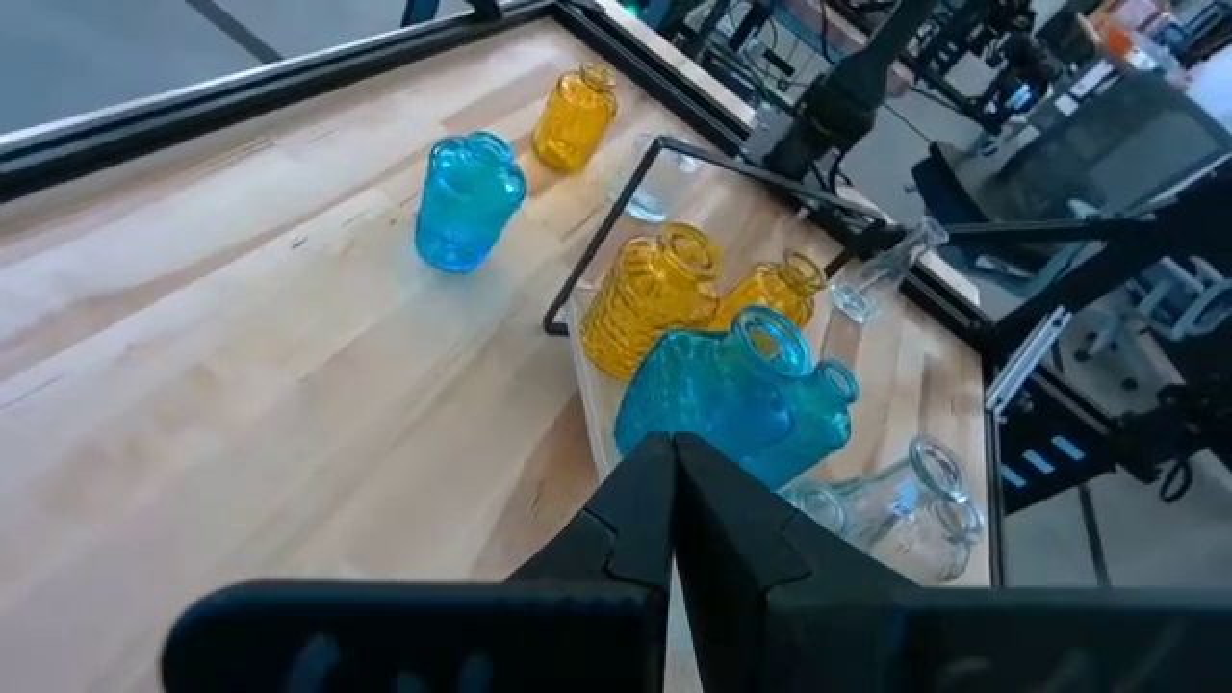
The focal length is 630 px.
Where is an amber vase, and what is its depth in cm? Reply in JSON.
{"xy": [657, 297], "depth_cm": 37.8}
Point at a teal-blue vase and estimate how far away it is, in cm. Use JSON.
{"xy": [476, 181], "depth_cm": 41.8}
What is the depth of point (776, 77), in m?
3.202
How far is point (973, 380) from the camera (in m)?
0.780
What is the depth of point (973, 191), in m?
2.331
